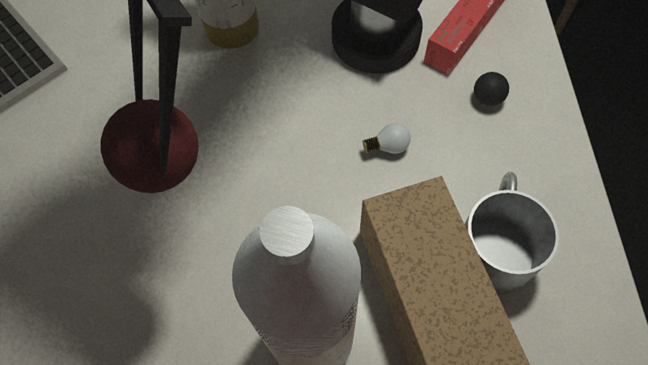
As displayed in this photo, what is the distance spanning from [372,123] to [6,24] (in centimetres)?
51.9

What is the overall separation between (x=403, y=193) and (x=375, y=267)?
0.308ft

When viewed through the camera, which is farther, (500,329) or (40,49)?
(40,49)

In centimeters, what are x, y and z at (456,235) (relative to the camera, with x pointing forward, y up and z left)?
(53.9, -5.1, -12.9)

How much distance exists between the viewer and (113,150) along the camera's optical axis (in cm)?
38.2

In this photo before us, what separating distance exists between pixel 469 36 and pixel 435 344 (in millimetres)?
396

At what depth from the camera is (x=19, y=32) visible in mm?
757

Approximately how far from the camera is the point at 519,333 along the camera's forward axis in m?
0.584

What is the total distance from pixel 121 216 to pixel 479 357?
1.394 ft

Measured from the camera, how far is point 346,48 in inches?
28.01

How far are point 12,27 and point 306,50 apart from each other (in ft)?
1.321

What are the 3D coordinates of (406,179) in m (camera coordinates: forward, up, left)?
(0.666, 0.004, -0.098)

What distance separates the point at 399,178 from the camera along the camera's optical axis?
0.666 metres

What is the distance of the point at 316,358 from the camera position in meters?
0.449

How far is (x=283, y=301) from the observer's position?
34.1 centimetres

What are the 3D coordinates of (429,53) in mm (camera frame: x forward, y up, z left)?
(719, 166, -136)

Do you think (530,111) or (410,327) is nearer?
(410,327)

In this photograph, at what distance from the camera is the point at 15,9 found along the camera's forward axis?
2.566 feet

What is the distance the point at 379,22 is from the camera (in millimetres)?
679

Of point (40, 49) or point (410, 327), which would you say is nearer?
point (410, 327)

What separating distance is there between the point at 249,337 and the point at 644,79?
1.500 metres
